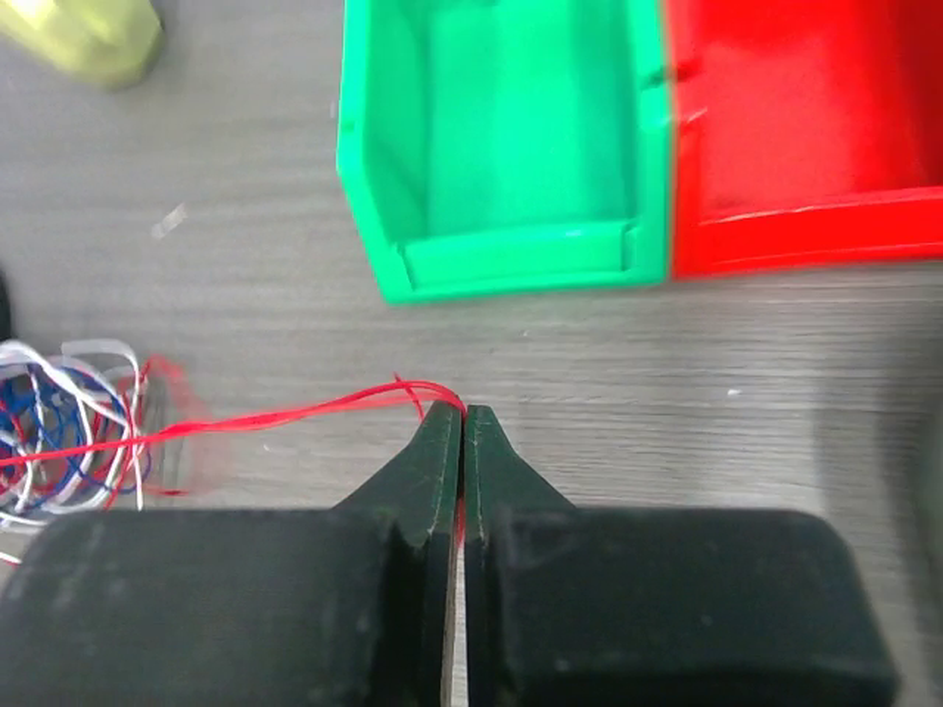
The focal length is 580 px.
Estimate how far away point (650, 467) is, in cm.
24.4
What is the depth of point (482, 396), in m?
0.266
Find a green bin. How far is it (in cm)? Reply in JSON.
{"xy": [506, 125], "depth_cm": 28.7}
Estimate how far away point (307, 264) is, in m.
0.300
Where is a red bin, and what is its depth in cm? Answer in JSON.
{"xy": [811, 99], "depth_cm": 25.5}
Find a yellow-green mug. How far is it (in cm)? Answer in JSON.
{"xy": [103, 43], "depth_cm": 30.6}
